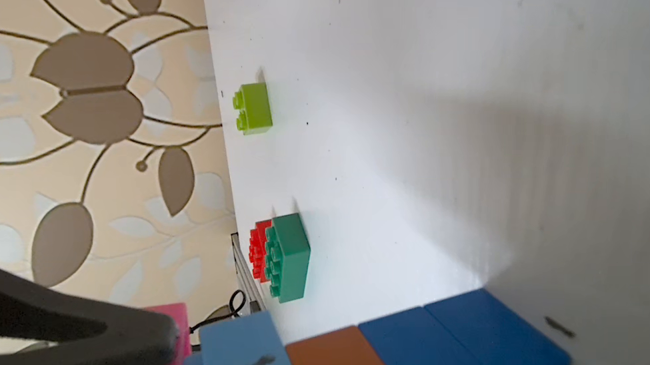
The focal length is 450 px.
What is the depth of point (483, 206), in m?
0.109
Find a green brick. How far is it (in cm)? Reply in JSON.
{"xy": [288, 240], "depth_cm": 29.0}
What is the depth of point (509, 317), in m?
0.106
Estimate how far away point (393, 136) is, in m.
0.147
